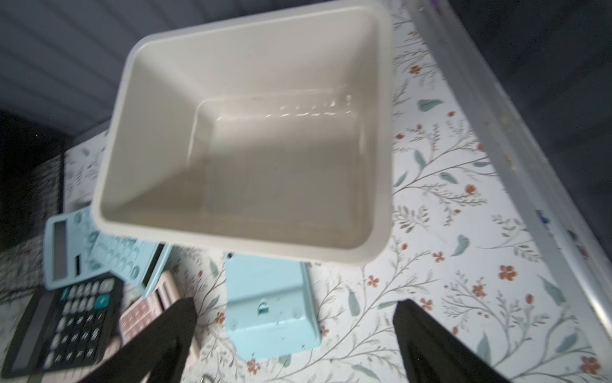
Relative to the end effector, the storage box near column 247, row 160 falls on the left.
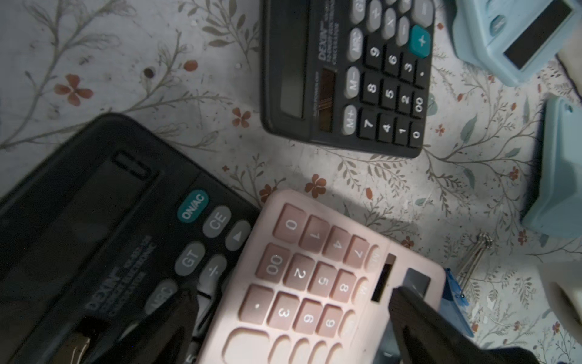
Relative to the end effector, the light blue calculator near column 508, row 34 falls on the right.
